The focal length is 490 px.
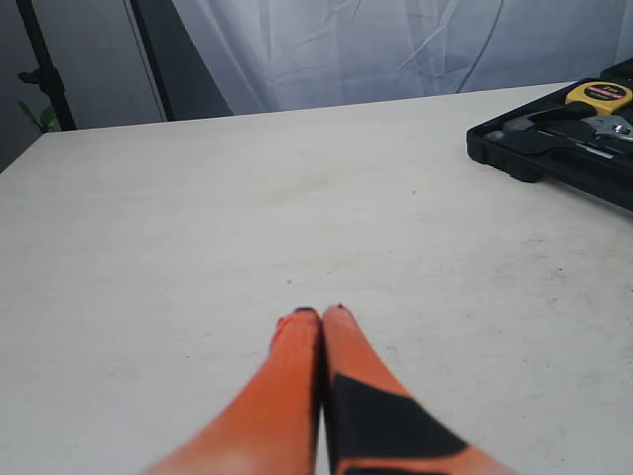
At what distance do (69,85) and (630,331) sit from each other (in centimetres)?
112.7

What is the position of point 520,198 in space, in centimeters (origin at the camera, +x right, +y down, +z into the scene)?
(19.7, -1.6, 46.8)

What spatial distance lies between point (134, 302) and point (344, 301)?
0.172m

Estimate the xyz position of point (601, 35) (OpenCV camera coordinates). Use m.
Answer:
(0.466, -0.293, 0.798)

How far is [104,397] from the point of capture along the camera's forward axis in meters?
0.325

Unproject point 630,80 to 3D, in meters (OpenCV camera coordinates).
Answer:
(0.377, -0.161, 0.586)

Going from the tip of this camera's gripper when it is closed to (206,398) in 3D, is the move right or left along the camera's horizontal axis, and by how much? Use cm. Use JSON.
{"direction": "left", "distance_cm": 7.2}

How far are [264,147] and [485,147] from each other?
0.269 meters

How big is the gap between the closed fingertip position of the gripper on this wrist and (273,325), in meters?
0.253

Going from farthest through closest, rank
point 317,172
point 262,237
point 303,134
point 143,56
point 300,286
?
point 143,56
point 303,134
point 317,172
point 262,237
point 300,286

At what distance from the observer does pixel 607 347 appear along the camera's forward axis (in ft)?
1.054

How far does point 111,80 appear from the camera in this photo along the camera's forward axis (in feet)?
3.583

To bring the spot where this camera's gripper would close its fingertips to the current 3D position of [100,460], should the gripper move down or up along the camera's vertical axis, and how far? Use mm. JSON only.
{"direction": "down", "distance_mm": 111}

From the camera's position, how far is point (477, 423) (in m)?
0.287

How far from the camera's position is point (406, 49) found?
2.624ft

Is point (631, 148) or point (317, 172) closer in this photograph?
point (631, 148)

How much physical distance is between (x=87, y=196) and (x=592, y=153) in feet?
1.716

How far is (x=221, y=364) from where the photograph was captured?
339mm

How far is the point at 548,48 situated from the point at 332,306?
661mm

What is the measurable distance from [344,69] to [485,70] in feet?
0.776

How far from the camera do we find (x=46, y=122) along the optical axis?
3.528 ft

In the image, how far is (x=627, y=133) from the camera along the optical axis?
48.1 cm

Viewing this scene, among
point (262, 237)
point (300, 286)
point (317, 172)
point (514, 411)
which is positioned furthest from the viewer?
point (317, 172)

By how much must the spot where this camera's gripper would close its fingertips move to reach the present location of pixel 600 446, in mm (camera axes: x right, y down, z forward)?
(155, 95, 150)

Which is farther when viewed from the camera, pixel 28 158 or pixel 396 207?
pixel 28 158

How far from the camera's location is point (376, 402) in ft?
0.248

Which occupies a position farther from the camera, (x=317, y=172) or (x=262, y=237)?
(x=317, y=172)
